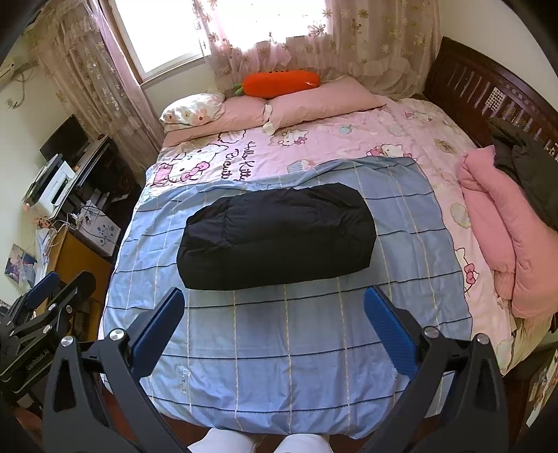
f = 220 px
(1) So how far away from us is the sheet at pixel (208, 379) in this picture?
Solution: roughly 47.7 cm
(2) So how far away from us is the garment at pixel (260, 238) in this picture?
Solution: roughly 55.6 cm
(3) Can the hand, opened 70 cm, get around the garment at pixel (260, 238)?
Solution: yes
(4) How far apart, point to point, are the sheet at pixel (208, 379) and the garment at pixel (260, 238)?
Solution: roughly 44.3 cm
